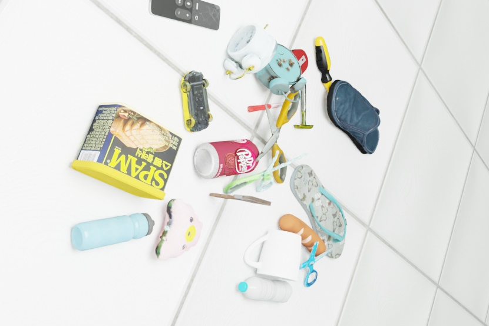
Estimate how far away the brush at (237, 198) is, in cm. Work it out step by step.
Edges: (211, 193), (270, 202)
Actual size across the line of sight ≈ 10.4 cm
Size in pixels = sqrt((270 - 211)^2 + (202 - 193)^2) = 60 px
Focal length ≈ 540 px
Distance from the camera = focal length * actual size / size in pixels = 540 * 10.4 / 60 = 93.6 cm
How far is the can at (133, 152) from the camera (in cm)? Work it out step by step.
Edges: (86, 133), (171, 169)
Actual size across the line of sight ≈ 13.8 cm
Size in pixels = sqrt((171 - 86)^2 + (169 - 133)^2) = 92 px
Distance from the camera = focal length * actual size / size in pixels = 540 * 13.8 / 92 = 81.0 cm
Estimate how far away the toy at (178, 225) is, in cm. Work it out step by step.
Edges: (180, 199), (164, 260)
Actual size across the line of sight ≈ 10.4 cm
Size in pixels = sqrt((180 - 164)^2 + (260 - 199)^2) = 63 px
Distance from the camera = focal length * actual size / size in pixels = 540 * 10.4 / 63 = 89.1 cm
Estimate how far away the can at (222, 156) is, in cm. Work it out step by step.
Edges: (193, 161), (259, 153)
Actual size across the line of sight ≈ 11.8 cm
Size in pixels = sqrt((259 - 193)^2 + (161 - 153)^2) = 66 px
Distance from the camera = focal length * actual size / size in pixels = 540 * 11.8 / 66 = 96.5 cm
